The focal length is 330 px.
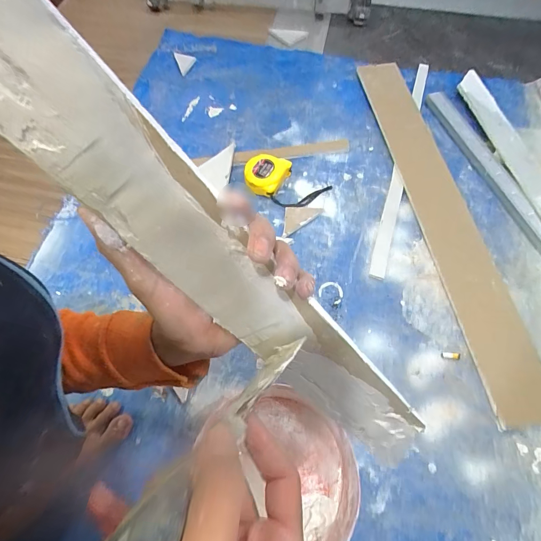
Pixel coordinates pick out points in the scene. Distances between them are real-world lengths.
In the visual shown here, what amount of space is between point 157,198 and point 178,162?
27mm

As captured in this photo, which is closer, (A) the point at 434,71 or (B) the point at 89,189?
(B) the point at 89,189

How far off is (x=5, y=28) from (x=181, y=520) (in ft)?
0.767

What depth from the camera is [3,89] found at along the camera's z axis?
171 millimetres

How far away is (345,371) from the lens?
0.290 metres

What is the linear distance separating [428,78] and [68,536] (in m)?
1.134

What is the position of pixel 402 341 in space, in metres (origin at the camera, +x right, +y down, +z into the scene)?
(0.212, 0.115, 0.534)

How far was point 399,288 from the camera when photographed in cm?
56.6

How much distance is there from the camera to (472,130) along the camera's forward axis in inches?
27.96

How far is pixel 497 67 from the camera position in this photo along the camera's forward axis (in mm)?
788

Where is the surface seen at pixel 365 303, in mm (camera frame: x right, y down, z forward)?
(162, 57, 562)

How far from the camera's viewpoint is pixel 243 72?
0.835 metres

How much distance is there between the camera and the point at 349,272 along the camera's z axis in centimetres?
57.6

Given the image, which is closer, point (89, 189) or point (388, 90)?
point (89, 189)

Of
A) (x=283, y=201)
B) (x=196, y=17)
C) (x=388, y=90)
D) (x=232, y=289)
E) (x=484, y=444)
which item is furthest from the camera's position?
(x=196, y=17)

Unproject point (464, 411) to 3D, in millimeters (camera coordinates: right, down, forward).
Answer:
(286, 207, 488)

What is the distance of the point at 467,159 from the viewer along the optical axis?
68.6cm

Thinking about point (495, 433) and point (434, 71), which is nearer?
point (495, 433)

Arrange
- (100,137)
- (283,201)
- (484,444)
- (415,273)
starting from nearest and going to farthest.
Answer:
(100,137)
(484,444)
(415,273)
(283,201)

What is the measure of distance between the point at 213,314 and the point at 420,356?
399 mm

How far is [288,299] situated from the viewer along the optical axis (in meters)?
0.247

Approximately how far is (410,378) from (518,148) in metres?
0.542

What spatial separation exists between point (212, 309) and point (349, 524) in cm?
33.2
